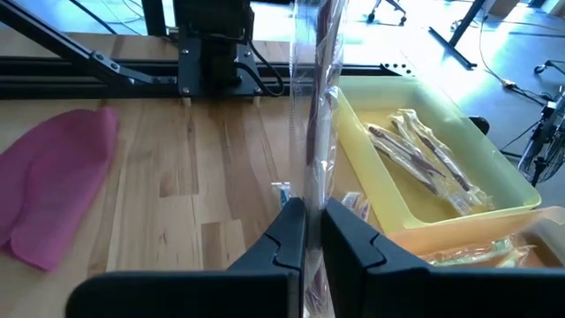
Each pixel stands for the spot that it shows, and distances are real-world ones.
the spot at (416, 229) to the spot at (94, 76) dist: 44 cm.
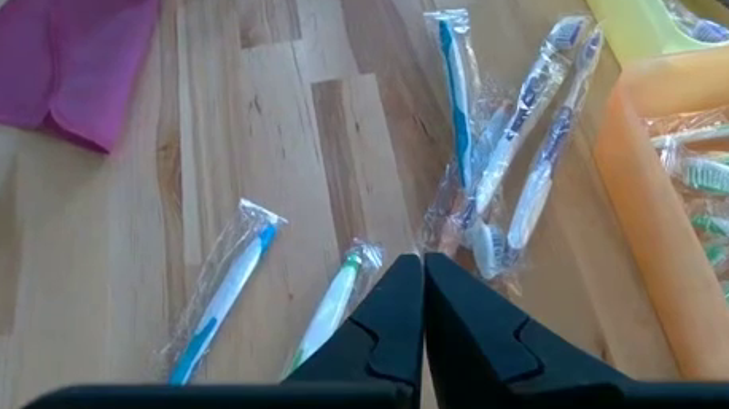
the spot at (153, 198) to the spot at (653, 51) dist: 31 cm.
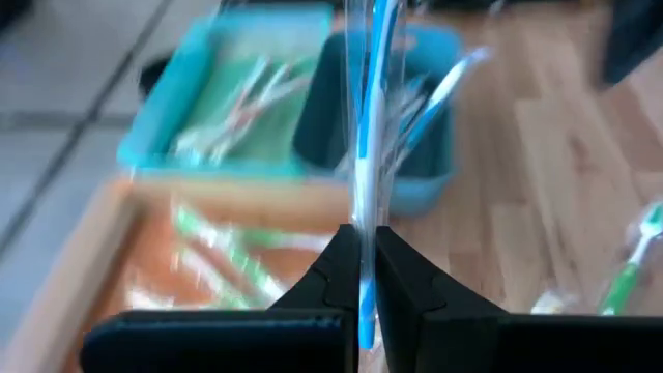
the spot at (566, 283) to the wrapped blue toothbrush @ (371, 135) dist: 27 cm.
